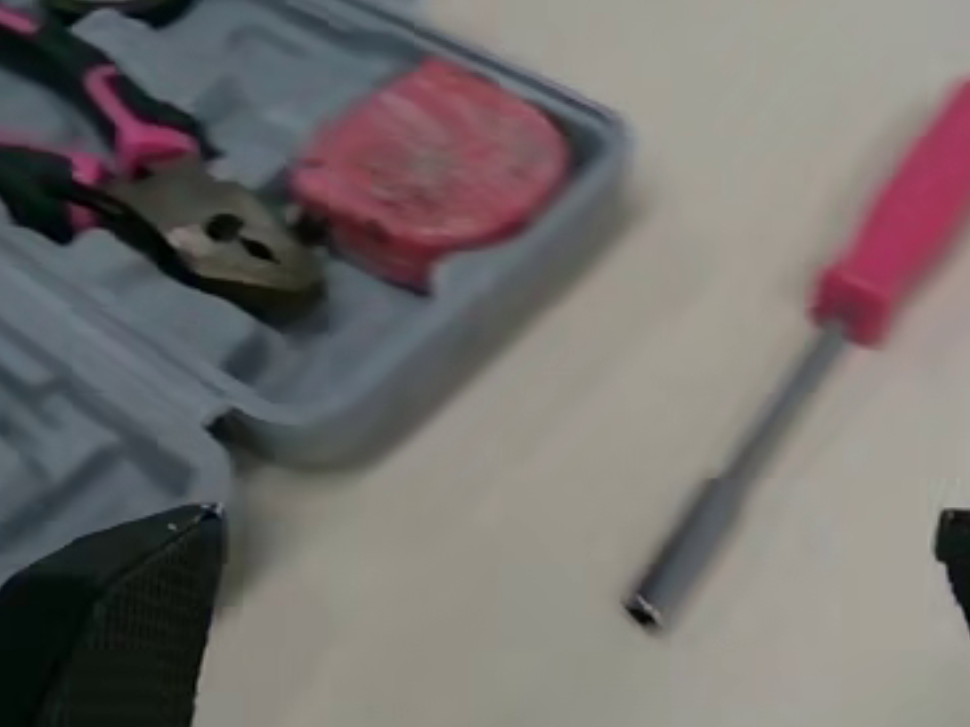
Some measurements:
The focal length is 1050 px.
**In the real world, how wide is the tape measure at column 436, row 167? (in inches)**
2.3 in

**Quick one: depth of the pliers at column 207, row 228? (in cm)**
23.7 cm

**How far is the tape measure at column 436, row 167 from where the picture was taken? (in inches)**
9.7 in

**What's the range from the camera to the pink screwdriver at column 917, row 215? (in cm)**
23.5 cm

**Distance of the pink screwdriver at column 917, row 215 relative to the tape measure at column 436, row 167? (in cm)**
11.0 cm

